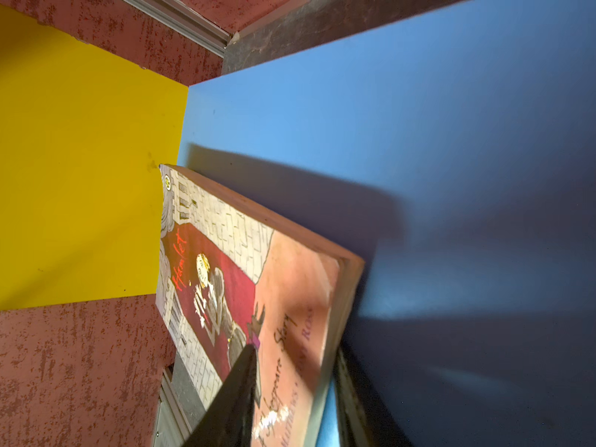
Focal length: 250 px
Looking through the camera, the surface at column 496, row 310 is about 0.067 metres away.
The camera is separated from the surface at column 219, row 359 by 0.152 metres.
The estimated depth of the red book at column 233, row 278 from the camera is 0.134 metres.
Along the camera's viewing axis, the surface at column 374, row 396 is 0.072 metres out.
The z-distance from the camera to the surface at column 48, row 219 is 0.196 metres.
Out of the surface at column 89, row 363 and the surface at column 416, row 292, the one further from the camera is the surface at column 89, row 363.
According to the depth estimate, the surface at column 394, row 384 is 0.085 metres from the camera.
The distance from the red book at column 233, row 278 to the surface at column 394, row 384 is 0.085 metres.
